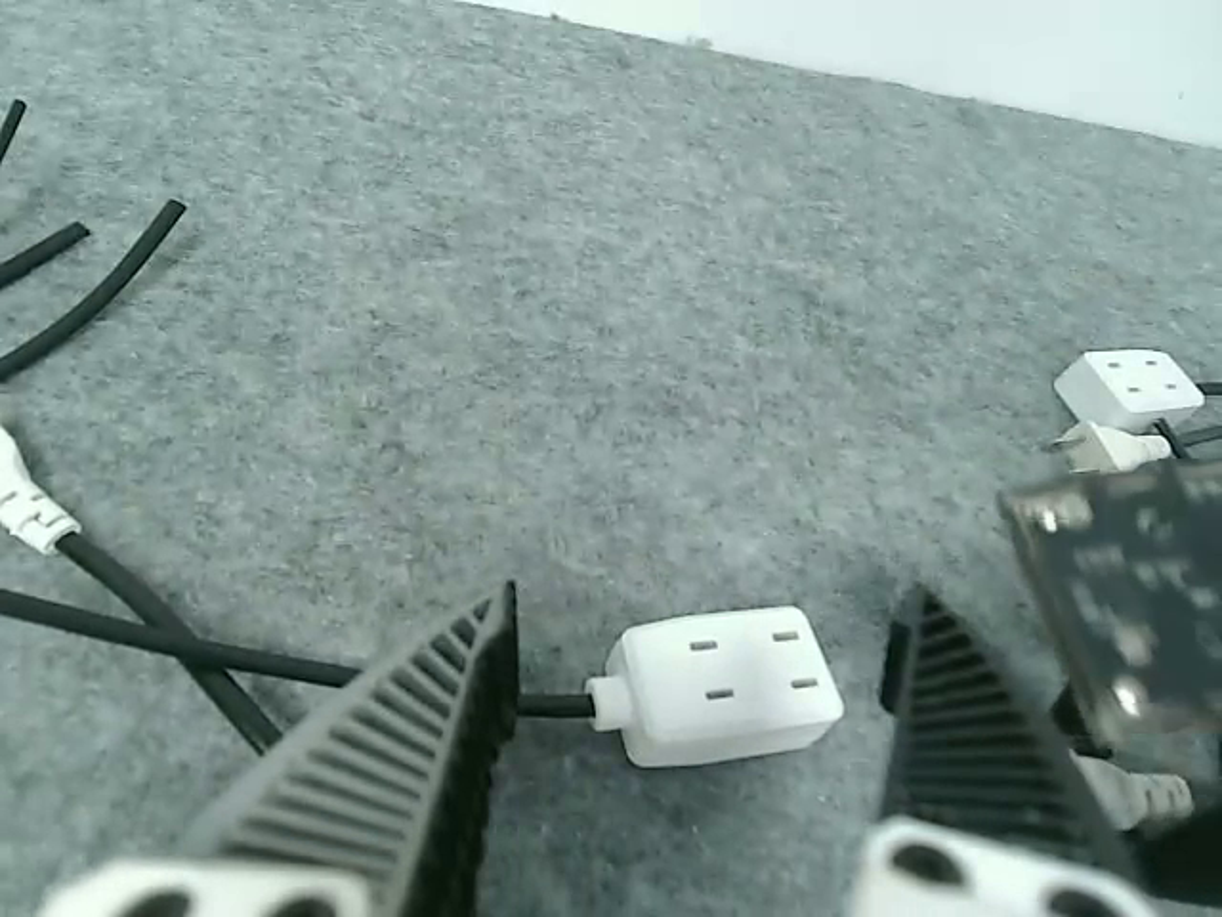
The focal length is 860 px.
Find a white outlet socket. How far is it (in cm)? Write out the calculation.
Location: (720, 684)
Edges: (593, 706), (827, 669)
Apparent size = sqrt((827 - 593)^2 + (706 - 669)^2) = 237 px
Actual size: about 5.5 cm
Distance = focal length * actual size / apparent size = 860 * 5.5 / 237 = 20.0 cm
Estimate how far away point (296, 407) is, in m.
0.230
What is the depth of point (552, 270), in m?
0.294
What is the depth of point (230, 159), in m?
0.286
